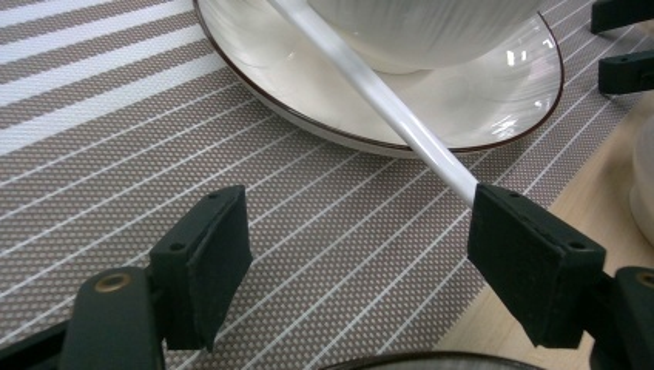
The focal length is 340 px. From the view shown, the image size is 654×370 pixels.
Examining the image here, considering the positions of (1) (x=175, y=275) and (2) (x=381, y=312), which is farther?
(2) (x=381, y=312)

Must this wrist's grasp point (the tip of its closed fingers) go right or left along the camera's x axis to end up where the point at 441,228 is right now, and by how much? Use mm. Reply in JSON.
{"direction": "right", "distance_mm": 39}

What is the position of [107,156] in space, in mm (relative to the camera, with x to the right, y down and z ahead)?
(-86, -11, 130)

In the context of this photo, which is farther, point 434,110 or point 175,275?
point 434,110

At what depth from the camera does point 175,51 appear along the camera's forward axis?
0.533 feet

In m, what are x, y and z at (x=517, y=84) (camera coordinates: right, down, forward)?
(0.098, -0.052, 0.172)

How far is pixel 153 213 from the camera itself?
0.122 m

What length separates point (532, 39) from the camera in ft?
0.586

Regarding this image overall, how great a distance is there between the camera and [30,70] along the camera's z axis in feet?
0.466

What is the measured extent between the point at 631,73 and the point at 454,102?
4.66 inches

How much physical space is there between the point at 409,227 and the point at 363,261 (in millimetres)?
26

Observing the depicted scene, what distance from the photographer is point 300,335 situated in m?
0.112

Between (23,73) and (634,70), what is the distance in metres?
0.311

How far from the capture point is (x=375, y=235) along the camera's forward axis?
135 millimetres

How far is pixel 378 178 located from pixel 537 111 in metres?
0.076

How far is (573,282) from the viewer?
0.065m

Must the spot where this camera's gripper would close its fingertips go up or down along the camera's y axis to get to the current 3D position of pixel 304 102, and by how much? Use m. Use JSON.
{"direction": "up", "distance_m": 0.044}

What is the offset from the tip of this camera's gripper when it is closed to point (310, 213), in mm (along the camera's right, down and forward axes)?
(-16, 4, 20)

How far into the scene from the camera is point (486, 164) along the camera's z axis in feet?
0.540

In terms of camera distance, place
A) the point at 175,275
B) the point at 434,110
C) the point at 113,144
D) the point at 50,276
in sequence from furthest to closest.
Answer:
the point at 434,110, the point at 113,144, the point at 50,276, the point at 175,275

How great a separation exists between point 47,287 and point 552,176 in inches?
8.52

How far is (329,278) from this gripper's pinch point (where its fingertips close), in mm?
30

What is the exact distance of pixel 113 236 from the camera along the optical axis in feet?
0.379

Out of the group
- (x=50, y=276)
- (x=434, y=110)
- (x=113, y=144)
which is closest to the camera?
(x=50, y=276)

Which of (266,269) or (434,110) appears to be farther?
(434,110)

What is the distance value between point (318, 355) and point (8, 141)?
5.46 inches

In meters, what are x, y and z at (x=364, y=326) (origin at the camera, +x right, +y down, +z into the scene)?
(0.013, 0.049, 0.117)
